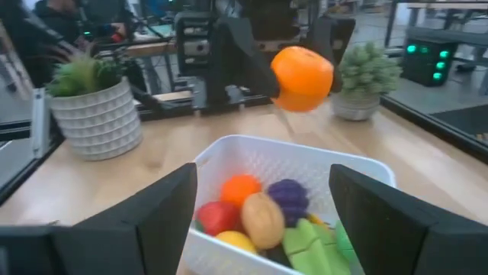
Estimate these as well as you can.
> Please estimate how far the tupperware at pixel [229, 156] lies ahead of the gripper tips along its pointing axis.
7.7 inches
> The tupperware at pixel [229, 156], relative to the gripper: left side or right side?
Left
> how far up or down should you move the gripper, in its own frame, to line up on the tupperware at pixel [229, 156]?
Down by 3.2 inches
